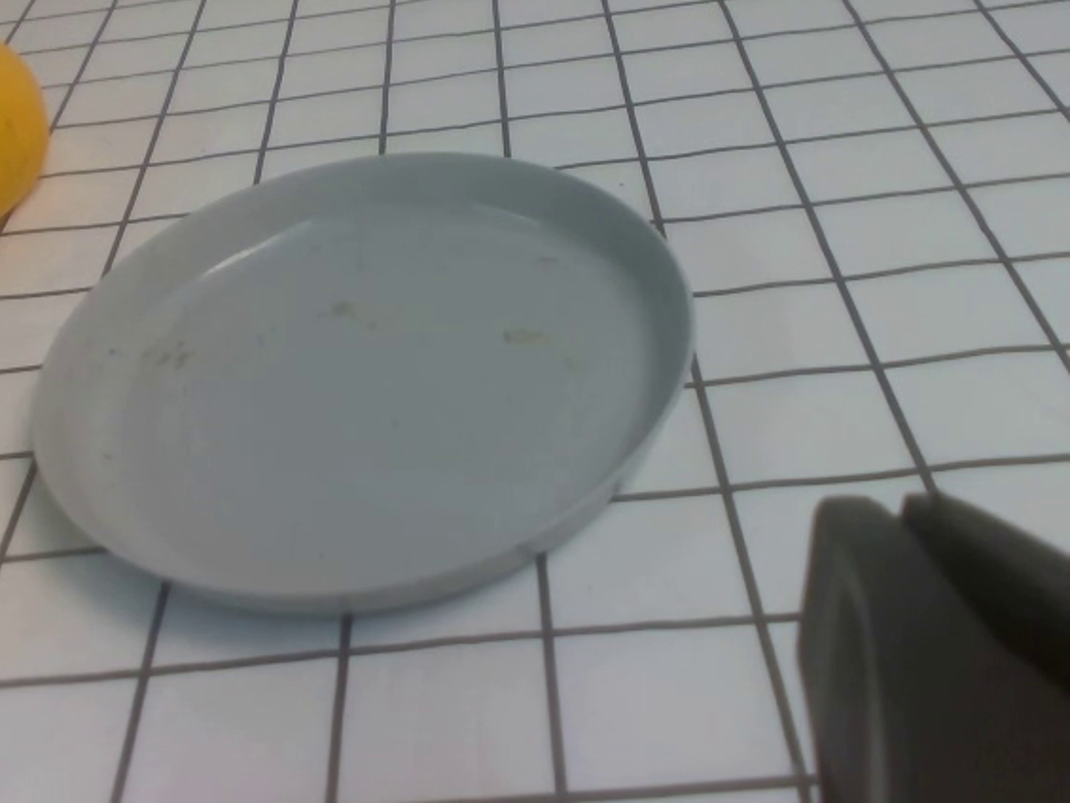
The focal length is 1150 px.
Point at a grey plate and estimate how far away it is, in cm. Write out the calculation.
Position in the image: (364, 385)
Edges: (37, 451), (691, 320)
Size in pixels = √((691 − 37)² + (451 − 320)²) = 667 px
Real size ≈ 19.7 cm
Depth = focal length × real size ÷ size in pixels = 1150 × 19.7 ÷ 667 = 34.0 cm
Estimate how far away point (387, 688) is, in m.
0.285
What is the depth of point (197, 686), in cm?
29.3
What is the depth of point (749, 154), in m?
0.447
